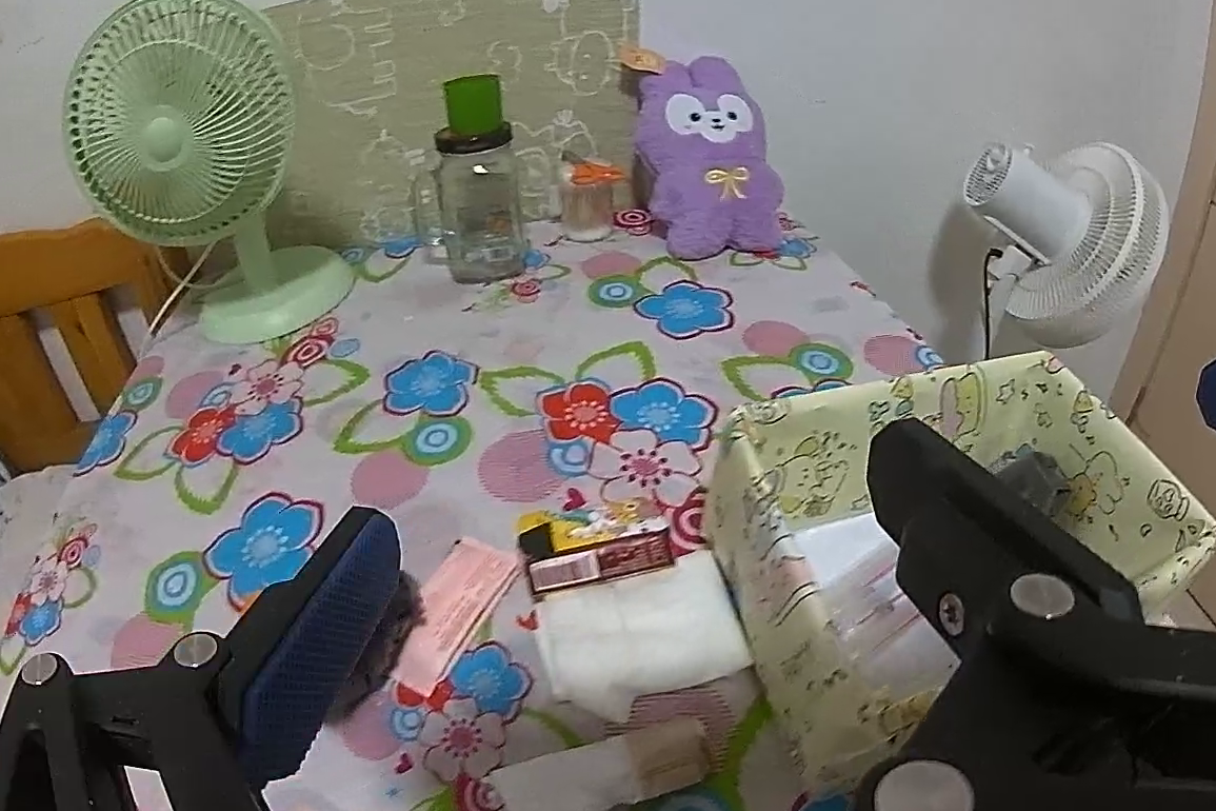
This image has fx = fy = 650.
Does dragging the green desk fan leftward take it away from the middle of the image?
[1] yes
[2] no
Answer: 1
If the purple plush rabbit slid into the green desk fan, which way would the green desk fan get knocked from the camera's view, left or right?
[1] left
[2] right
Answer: 1
